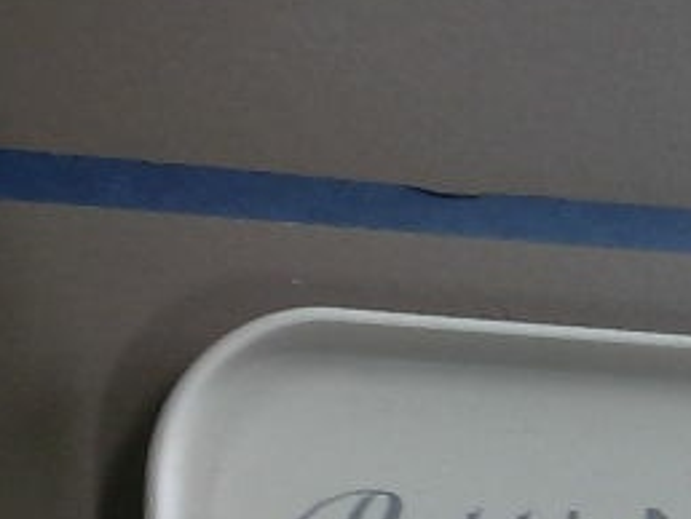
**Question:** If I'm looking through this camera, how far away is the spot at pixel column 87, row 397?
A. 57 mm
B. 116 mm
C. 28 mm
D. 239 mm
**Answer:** D. 239 mm

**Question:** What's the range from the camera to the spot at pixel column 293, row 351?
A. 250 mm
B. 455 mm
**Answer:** A. 250 mm

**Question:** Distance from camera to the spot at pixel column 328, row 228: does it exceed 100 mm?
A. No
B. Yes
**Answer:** B. Yes

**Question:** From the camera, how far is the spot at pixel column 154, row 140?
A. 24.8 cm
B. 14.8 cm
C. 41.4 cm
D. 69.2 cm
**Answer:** A. 24.8 cm

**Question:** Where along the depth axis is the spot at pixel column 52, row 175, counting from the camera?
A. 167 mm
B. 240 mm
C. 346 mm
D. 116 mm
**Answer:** B. 240 mm

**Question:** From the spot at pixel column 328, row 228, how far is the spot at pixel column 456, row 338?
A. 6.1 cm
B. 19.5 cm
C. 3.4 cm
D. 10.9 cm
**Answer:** C. 3.4 cm

